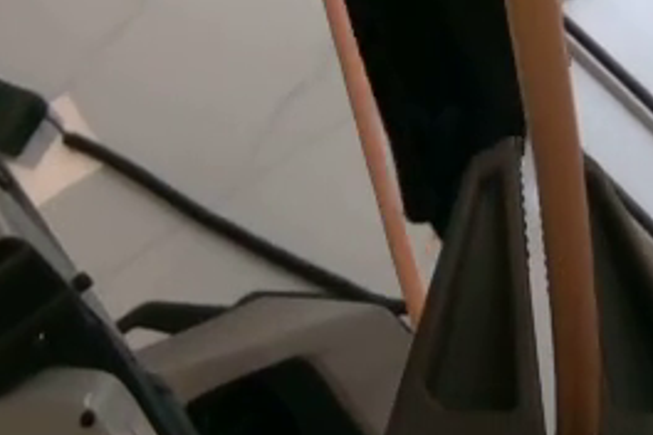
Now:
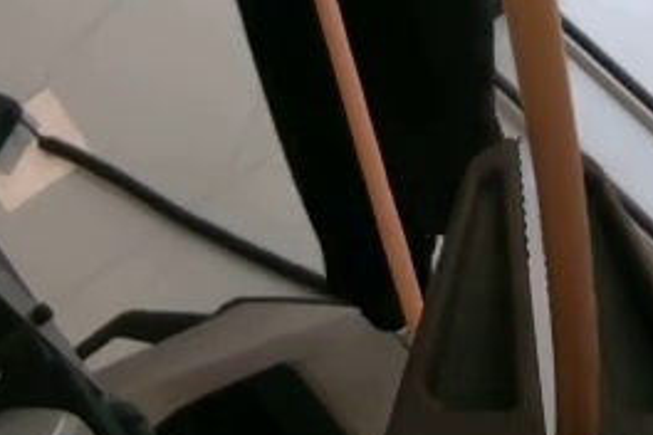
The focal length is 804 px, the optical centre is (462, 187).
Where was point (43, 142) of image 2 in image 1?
[68, 138]
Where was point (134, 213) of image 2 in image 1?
[155, 210]
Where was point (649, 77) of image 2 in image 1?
out of view
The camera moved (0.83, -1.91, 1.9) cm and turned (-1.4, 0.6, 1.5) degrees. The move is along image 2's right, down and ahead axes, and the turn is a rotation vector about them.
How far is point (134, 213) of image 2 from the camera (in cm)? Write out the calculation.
In image 1: (155, 210)
Lens distortion: small
Corrected for the turn = (155, 210) rotated by (1.4, -0.6, -1.5) degrees = (146, 199)
Disparity in y = 199 - 213 = -14 px
Pixels from centre = 199 - 187 = 12 px
Depth = (focal length * move down - pixels from centre * move ahead) / disparity = (804 * (-1.91) - 12 * 1.9) / (-14) = (-1535.64 - 22.8) / (-14) = -1558.44 / (-14) = 111.3 cm
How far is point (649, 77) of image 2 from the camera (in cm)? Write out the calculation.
In image 1: out of view, so can't triangulate
Depth ≈ 120.8 cm
